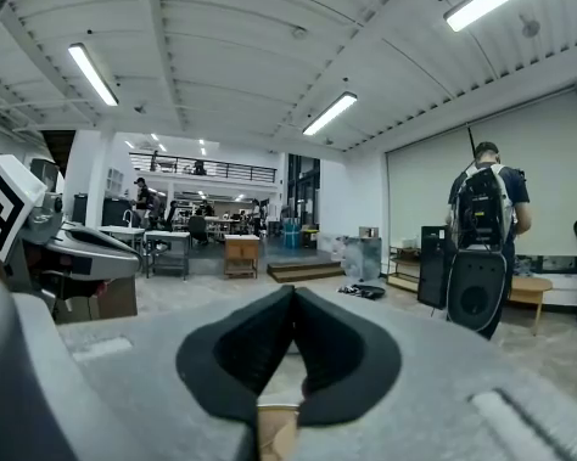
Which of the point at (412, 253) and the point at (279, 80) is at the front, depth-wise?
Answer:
point at (279, 80)
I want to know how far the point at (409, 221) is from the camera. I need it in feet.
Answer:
10.4
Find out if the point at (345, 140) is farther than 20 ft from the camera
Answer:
no
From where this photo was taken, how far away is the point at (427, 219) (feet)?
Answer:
9.2
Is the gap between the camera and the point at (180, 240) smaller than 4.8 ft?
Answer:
no
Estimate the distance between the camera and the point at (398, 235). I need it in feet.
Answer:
11.2
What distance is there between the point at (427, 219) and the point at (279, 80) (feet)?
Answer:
10.9
